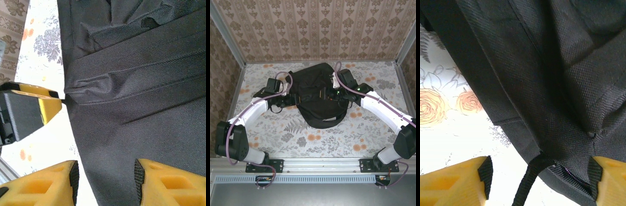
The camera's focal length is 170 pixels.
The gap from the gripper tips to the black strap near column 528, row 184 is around 1.3 centimeters.
